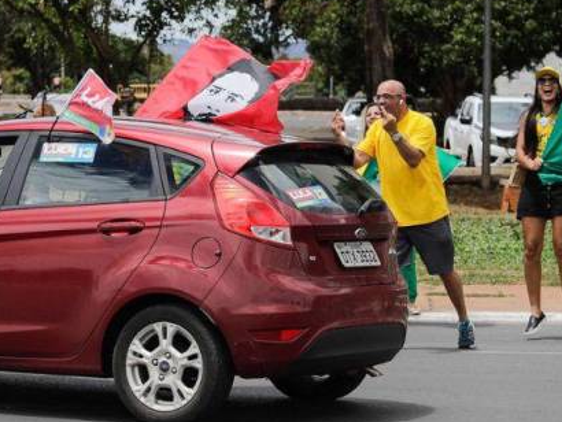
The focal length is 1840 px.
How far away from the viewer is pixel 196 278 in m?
8.63

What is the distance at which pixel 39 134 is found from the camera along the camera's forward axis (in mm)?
9299

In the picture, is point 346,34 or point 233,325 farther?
point 346,34

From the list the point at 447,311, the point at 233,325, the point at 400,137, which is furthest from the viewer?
the point at 447,311

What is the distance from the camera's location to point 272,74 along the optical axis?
38.7ft

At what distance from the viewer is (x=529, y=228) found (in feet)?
42.2

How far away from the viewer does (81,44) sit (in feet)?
121

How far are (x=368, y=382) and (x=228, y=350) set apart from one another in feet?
7.41

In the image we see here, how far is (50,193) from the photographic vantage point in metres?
9.18

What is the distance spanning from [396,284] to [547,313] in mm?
6051

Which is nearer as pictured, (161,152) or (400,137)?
(161,152)

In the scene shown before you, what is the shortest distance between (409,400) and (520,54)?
41.6m

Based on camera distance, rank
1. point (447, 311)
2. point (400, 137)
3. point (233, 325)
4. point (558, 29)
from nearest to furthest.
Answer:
point (233, 325) → point (400, 137) → point (447, 311) → point (558, 29)

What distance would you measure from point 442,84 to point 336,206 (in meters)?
45.6

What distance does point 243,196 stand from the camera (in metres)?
8.74

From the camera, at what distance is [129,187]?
901cm

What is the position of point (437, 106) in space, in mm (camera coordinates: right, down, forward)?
(5023, -3361, 59130)

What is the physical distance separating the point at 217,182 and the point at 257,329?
741mm

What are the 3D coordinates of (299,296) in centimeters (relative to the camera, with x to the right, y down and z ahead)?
(9, 40, 867)

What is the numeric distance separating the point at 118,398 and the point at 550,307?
21.3 feet

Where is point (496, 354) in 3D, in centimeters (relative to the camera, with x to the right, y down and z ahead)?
(143, 95, 1229)

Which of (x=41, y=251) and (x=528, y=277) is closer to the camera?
(x=41, y=251)

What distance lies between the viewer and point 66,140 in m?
9.21
